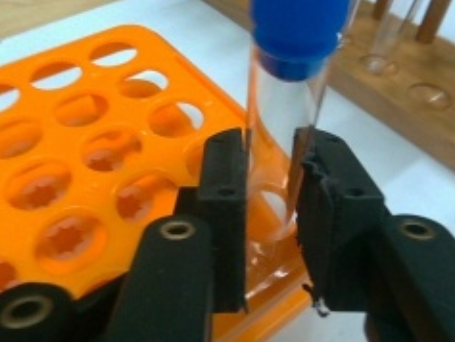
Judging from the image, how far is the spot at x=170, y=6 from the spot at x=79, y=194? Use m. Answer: Close to 0.197 meters.
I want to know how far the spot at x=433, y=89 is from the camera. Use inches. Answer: I'd say 7.8 inches.
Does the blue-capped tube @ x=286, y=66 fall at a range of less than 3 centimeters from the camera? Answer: No.
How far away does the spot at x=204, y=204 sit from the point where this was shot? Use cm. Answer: Estimated at 7.3 centimeters.
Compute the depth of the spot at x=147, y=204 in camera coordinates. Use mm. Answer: 114 millimeters, roughly.
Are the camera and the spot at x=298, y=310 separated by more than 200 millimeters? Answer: No.
